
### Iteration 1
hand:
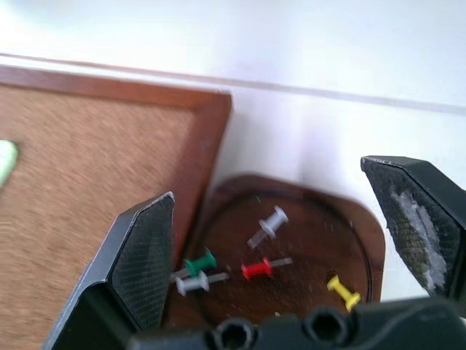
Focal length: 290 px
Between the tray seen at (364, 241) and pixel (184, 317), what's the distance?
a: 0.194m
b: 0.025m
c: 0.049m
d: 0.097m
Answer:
d
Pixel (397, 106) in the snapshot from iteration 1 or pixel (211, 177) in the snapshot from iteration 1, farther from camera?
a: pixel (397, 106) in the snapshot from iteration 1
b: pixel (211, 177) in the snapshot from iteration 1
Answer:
a

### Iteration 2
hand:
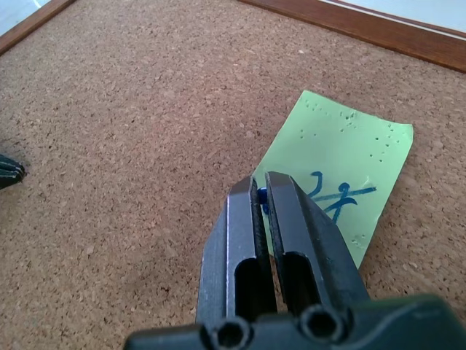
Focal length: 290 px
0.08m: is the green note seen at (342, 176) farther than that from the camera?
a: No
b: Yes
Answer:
b

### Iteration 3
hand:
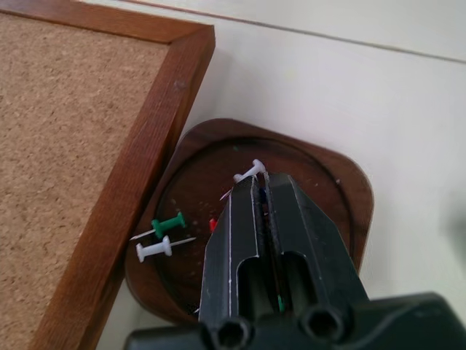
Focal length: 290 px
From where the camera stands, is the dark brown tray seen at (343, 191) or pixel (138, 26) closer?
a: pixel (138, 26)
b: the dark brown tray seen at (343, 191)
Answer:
b
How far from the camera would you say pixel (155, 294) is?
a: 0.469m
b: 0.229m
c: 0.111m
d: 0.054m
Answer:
c
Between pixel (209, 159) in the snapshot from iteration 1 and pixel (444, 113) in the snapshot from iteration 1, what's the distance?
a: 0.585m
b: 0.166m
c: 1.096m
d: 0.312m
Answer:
b
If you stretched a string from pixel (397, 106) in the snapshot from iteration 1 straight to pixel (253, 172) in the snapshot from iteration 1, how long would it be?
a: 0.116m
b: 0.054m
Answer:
a
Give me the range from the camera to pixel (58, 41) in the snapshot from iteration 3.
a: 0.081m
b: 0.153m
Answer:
b
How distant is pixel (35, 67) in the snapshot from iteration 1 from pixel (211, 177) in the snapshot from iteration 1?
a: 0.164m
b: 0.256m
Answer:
a
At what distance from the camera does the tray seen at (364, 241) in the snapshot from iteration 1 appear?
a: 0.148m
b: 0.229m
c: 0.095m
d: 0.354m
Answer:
a
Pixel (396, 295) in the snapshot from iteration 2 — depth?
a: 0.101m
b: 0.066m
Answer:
a
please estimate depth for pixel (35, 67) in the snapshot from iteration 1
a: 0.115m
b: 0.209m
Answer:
b
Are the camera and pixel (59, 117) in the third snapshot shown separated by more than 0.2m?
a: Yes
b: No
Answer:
b
